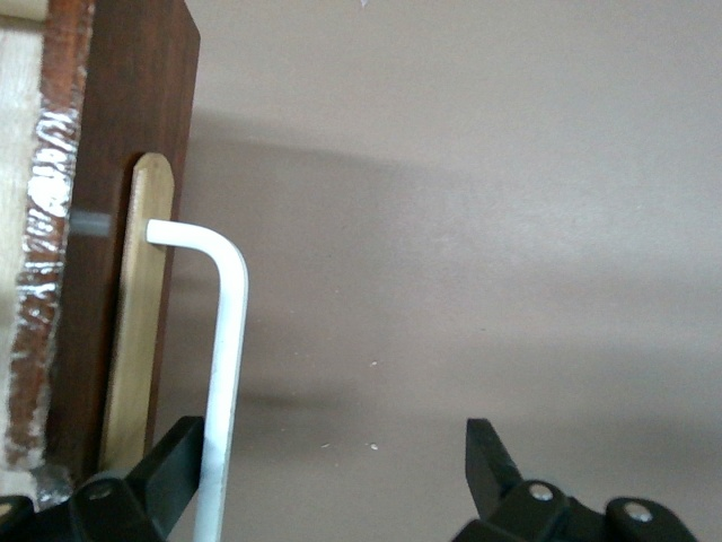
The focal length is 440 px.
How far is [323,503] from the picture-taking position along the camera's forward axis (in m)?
0.284

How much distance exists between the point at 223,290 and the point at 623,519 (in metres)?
0.117

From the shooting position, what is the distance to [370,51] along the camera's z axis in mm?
286

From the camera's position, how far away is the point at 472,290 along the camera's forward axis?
291mm

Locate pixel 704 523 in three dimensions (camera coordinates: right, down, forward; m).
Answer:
(0.234, 0.170, 0.300)

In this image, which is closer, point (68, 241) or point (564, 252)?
point (68, 241)

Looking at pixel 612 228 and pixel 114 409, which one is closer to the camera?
pixel 114 409

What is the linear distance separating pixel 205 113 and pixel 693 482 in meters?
0.412

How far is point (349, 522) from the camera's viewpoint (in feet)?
0.936

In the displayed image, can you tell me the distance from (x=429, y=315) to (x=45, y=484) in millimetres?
218

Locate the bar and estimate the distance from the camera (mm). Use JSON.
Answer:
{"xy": [220, 384], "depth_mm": 134}

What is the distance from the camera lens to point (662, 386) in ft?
0.980

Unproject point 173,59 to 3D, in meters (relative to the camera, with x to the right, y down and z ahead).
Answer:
(-0.069, -0.078, 0.155)

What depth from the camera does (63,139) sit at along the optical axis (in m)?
0.105

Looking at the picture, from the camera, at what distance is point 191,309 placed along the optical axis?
28.0 centimetres

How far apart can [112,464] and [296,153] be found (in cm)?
20.6

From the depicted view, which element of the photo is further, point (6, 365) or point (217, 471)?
point (6, 365)

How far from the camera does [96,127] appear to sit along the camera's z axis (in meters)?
0.112
